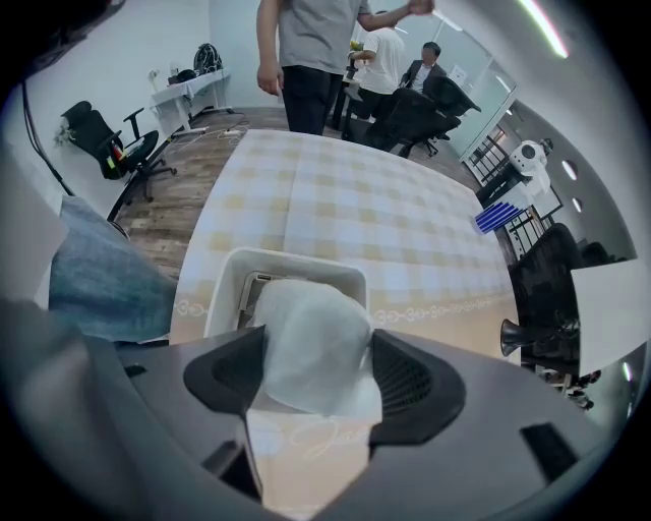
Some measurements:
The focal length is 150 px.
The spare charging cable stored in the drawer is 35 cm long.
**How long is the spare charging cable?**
35 cm

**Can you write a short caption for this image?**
A gripper holds a soft white item by a pale bin on a checked tablecloth, with people in the office behind.

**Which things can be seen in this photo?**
There is a checked tablecloth on a table, a white bin, a crumpled white item held by a gripper, office chairs, a white side table, a backpack and several people.

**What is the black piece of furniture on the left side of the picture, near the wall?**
It is a black office chair with armrests.

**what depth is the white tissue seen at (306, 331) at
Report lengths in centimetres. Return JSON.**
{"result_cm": 8}

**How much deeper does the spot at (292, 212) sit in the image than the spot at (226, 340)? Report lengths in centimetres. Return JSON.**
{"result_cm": 17}

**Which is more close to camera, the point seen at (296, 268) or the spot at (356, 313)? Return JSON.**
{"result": "spot at (356, 313)"}

